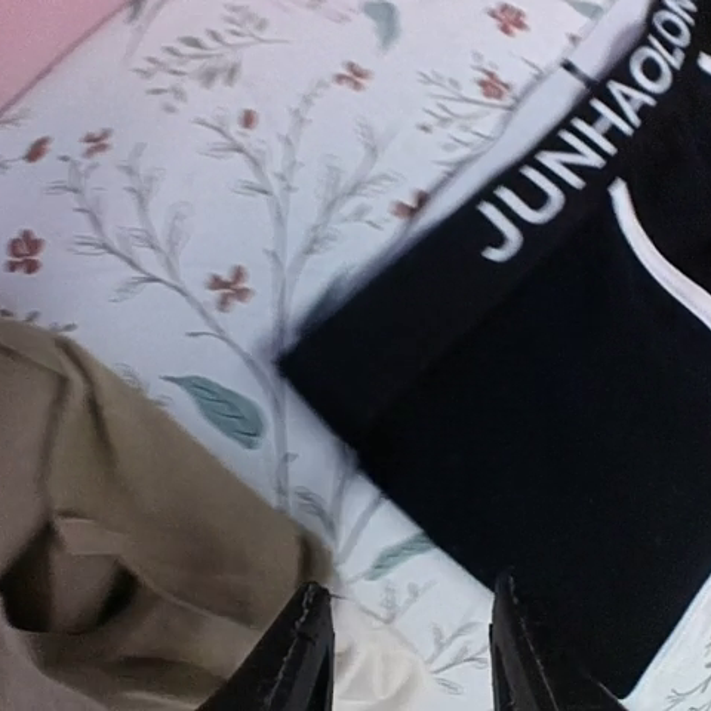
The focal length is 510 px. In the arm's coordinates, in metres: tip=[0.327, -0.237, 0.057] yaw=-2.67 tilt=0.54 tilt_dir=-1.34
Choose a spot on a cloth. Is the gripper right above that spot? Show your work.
Cloth: at (596, 369)
Spot straight below the gripper: (389, 533)
Offset right in the picture: about 0.067 m
Offset up in the picture: about 0.049 m
Picture right, in the arm's axes = (cos(yaw), sin(yaw)) = (cos(-2.67), sin(-2.67)) = (-0.891, -0.454)
Picture up, in the arm's axes = (-sin(yaw), cos(yaw)) = (0.454, -0.891)
Move = offset right * picture right + offset up * picture up = 0.067 * (-0.891, -0.454) + 0.049 * (0.454, -0.891) = (-0.037, -0.074) m
Goal = tip + move = (0.327, -0.237) + (-0.037, -0.074) = (0.290, -0.311) m
Length of the move = sqrt((-0.037)^2 + (-0.074)^2) = 0.083 m
Lined up (within 0.02 m)? 0.083 >= 0.02, so no
